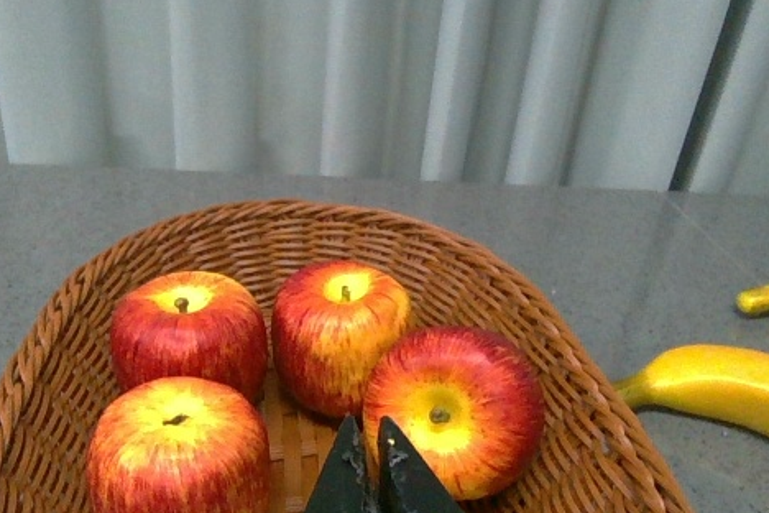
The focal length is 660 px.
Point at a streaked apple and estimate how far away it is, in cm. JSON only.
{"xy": [457, 387], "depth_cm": 24.6}
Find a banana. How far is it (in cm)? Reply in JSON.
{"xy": [764, 393], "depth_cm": 33.0}
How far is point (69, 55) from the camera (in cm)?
60.2
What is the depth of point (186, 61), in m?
0.59
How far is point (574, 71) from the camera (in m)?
0.60
